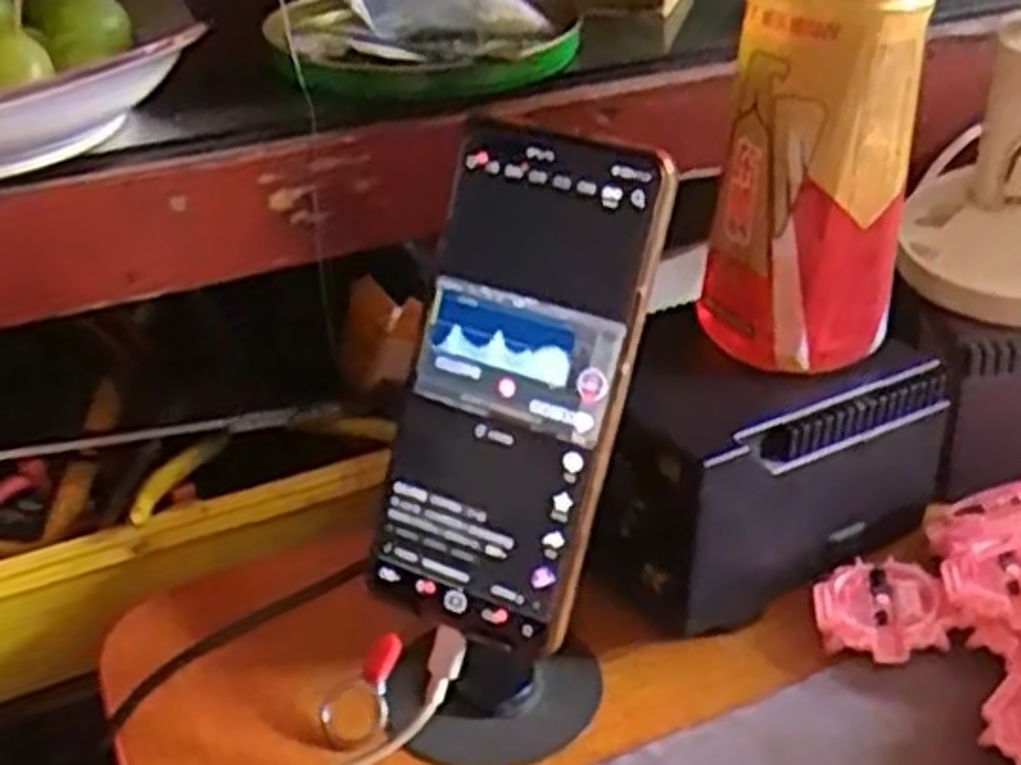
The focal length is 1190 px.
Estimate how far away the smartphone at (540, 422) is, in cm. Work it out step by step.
Opposite edges: (588, 137), (465, 636)
Physical span across the line of sight ≈ 16.8 cm
Apparent span = √((588 − 465)² + (636 − 137)²) = 514 px
Depth = focal length × physical span ÷ apparent span = 1190 × 16.8 ÷ 514 = 38.9 cm
